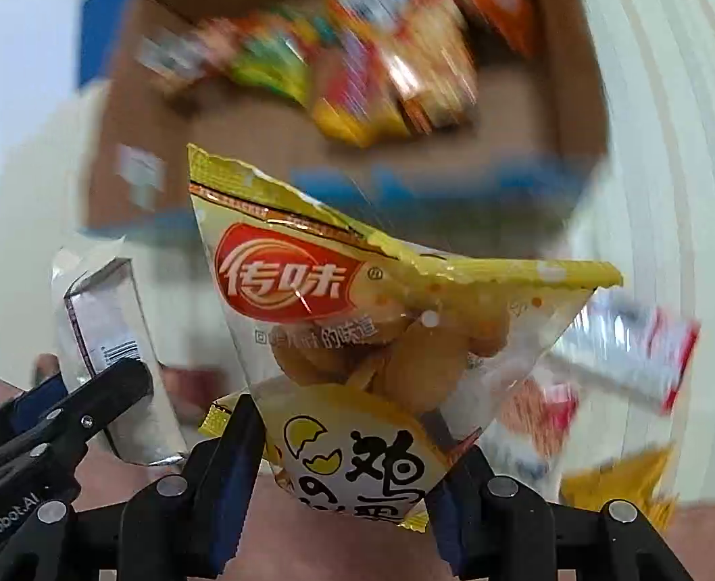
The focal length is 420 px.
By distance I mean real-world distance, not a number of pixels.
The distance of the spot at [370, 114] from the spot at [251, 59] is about 14.0 centimeters.
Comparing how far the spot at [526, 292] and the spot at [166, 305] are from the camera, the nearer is the spot at [526, 292].
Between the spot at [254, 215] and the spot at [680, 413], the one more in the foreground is the spot at [254, 215].
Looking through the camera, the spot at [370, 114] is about 27.9 centimeters away.
